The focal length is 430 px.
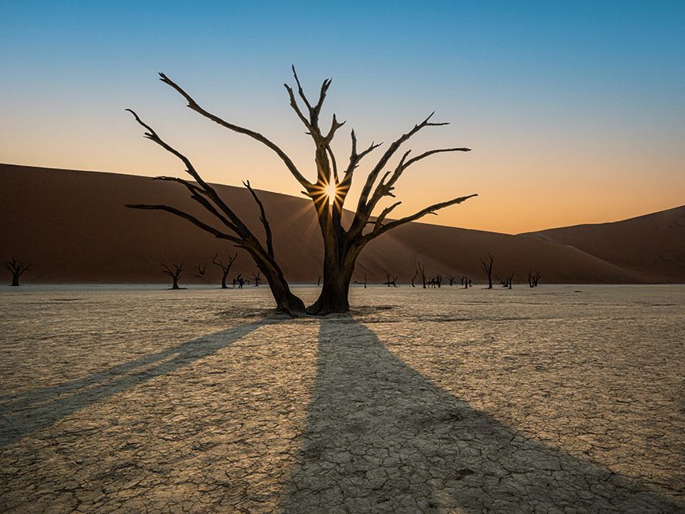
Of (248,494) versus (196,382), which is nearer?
(248,494)

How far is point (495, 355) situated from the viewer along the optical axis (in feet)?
17.0

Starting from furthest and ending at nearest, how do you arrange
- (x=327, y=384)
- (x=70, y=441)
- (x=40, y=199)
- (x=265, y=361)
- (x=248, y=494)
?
(x=40, y=199), (x=265, y=361), (x=327, y=384), (x=70, y=441), (x=248, y=494)

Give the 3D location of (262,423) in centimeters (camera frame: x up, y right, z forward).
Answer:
(-110, -53, 285)

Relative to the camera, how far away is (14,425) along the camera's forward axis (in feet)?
9.34

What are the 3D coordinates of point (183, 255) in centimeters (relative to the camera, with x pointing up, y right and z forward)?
(19, -2109, 5765)

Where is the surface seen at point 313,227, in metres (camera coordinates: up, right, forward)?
(5.18, -5.16, 76.53)

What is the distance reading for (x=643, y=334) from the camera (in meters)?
6.98

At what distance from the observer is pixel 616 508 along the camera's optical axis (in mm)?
1804

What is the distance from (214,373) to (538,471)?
3114 millimetres

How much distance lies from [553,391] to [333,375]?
196cm

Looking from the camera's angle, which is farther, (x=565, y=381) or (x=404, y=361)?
(x=404, y=361)

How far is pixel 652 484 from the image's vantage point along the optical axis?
200cm

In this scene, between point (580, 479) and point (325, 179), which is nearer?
point (580, 479)

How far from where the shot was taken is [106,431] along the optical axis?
2740 millimetres

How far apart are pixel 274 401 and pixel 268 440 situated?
78 cm

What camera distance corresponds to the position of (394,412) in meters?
3.05

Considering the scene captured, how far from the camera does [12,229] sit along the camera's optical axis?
179ft

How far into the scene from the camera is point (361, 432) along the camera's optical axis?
2.67 metres

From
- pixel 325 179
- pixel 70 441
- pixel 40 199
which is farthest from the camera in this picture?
pixel 40 199

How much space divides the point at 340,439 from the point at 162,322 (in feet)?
24.1

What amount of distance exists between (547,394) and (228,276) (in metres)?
54.1

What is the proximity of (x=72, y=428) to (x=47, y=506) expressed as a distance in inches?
40.4
